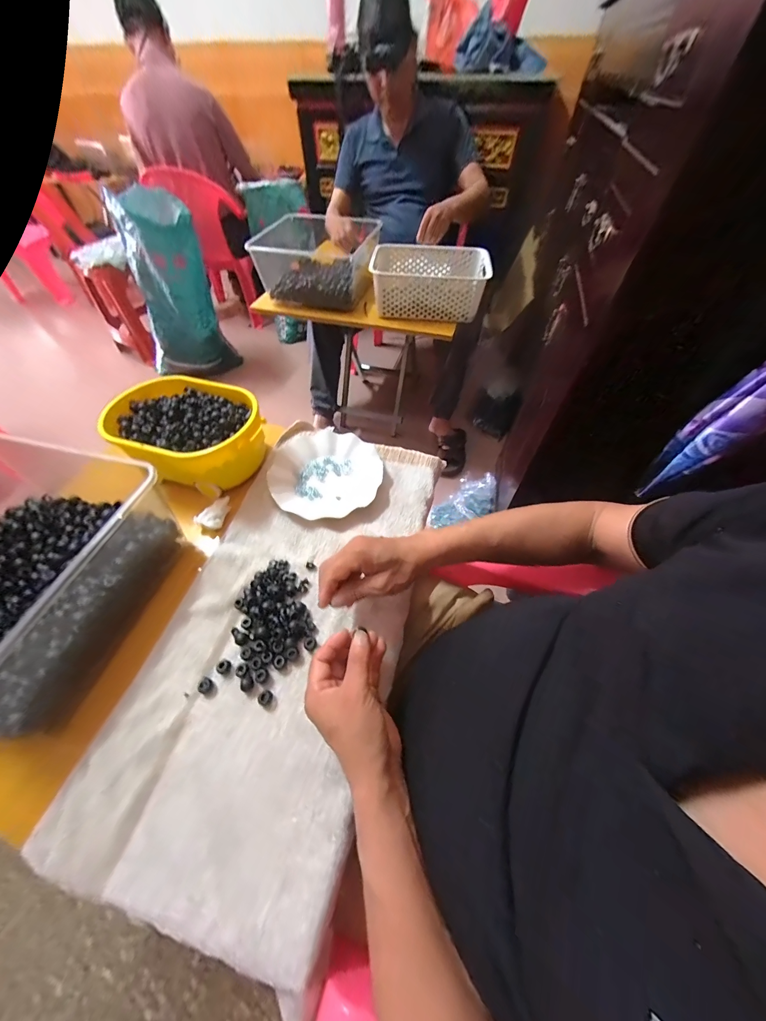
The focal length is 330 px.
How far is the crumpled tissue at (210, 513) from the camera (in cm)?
49.5
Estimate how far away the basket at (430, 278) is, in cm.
90.6
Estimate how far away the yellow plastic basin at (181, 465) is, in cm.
53.1
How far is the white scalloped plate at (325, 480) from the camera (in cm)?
54.8
